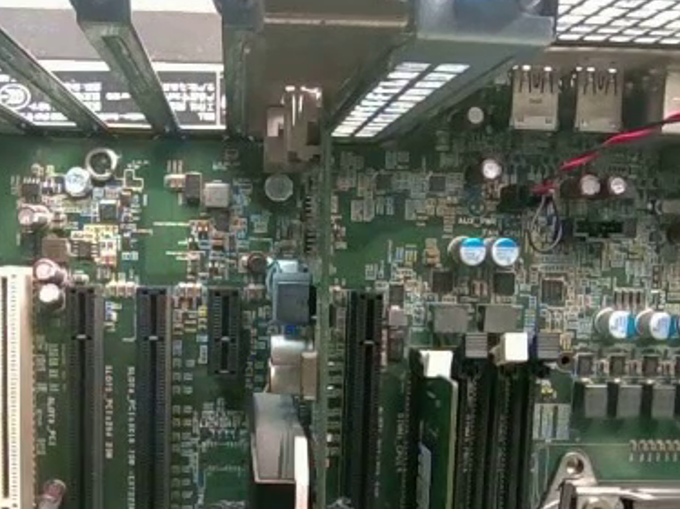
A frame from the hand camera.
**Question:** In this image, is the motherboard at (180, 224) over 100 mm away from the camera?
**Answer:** yes

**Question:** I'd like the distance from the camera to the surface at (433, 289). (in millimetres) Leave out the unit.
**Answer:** 218

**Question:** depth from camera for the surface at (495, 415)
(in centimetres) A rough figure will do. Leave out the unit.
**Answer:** 22

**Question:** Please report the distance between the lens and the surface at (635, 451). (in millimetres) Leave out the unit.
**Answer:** 228

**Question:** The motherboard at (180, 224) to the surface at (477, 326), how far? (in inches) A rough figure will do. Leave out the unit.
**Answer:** 4

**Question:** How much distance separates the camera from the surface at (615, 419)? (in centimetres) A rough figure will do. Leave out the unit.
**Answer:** 23

